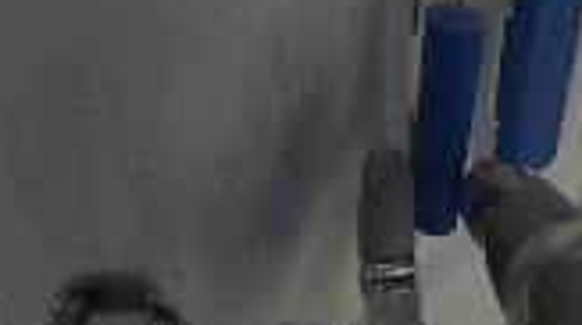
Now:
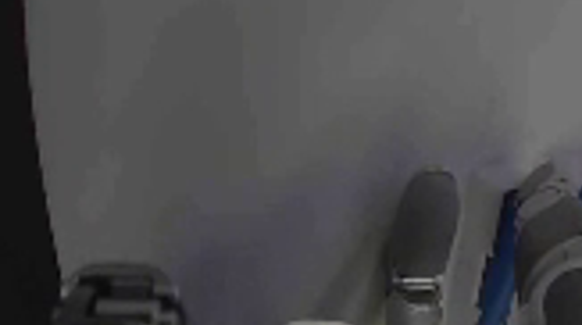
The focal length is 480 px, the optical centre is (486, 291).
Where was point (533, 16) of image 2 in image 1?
out of view
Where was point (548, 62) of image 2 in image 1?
out of view
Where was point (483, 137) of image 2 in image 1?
out of view
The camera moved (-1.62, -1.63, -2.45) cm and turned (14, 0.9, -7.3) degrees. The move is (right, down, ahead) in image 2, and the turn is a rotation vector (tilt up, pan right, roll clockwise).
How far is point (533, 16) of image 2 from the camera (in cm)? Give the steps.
In image 1: out of view, so can't triangulate
Depth ~ 14.7 cm
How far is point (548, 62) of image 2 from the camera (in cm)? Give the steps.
In image 1: out of view, so can't triangulate
Depth ~ 16.2 cm
